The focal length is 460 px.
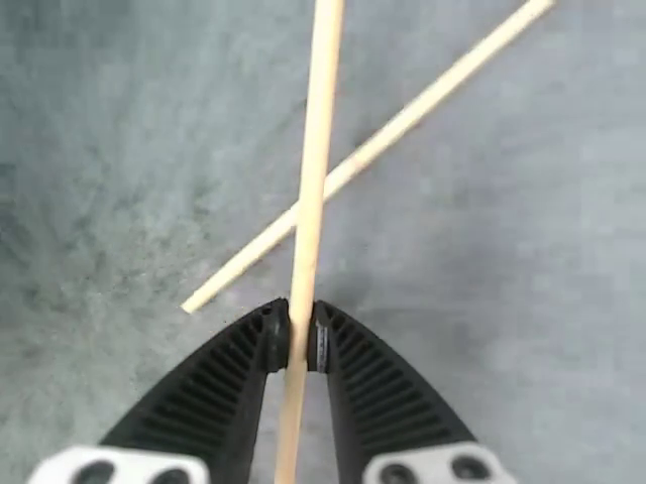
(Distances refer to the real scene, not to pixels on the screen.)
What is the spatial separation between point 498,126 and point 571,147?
0.037m

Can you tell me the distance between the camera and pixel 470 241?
0.194 metres

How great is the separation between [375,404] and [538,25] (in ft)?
0.539

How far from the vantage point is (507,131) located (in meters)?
0.187

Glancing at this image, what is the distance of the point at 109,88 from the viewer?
152 millimetres

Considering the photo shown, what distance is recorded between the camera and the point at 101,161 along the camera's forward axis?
0.157m

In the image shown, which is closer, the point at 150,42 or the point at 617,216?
the point at 150,42

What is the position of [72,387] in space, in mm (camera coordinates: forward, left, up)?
(172, 92, -56)

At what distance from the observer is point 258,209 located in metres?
0.172

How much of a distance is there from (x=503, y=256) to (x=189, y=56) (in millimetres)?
148

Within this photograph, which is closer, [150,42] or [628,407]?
[150,42]

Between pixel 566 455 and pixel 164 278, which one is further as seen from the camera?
pixel 566 455

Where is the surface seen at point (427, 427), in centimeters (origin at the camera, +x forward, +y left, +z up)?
(8.9, -2.1, -3.6)

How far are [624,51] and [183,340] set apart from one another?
21.6cm

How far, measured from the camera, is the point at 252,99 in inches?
6.51

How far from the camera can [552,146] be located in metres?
0.193

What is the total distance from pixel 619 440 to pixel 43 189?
11.31 inches

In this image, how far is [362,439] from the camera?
8.6 cm

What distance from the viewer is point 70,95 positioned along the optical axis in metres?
0.150

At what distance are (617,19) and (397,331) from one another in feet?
0.518

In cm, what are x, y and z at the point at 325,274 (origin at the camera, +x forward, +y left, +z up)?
(18.0, -0.3, -1.4)
